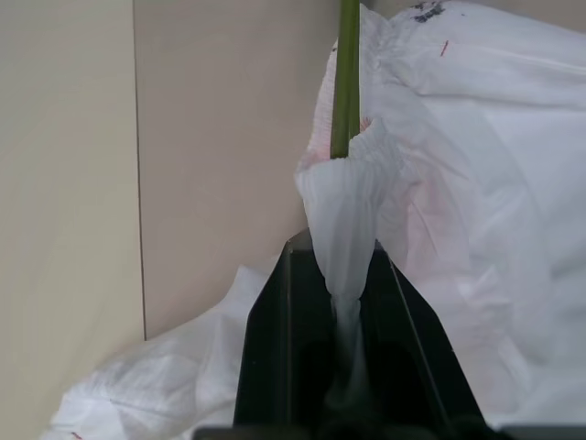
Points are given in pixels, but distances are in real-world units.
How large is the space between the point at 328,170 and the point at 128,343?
240mm

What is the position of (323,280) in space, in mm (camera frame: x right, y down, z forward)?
(5, 10, 64)

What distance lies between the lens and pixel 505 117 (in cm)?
20.2

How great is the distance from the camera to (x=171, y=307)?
24.6 cm

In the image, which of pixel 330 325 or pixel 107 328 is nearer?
pixel 330 325

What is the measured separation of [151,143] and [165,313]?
0.14 m

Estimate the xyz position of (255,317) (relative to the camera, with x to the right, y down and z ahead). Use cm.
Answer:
(-0.7, 1.6, 6.2)

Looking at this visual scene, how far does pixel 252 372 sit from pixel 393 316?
2.5 cm

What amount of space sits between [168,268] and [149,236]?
0.03 metres

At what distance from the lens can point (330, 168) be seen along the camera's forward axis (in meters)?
0.06

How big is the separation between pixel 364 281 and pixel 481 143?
0.18m

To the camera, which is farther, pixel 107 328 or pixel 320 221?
pixel 107 328

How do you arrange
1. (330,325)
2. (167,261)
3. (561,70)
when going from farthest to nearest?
(167,261) > (561,70) > (330,325)

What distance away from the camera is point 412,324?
0.199 feet

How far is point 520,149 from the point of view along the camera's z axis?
199mm

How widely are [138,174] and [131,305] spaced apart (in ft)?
0.34

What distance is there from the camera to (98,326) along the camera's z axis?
0.26 m

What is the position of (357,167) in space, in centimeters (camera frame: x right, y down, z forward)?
(1.1, -1.0, 6.4)

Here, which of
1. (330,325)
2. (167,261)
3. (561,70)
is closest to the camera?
(330,325)

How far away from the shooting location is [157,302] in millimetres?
250

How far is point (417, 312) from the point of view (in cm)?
6.2

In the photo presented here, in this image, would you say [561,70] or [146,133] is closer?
[561,70]

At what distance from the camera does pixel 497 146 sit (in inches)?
7.94
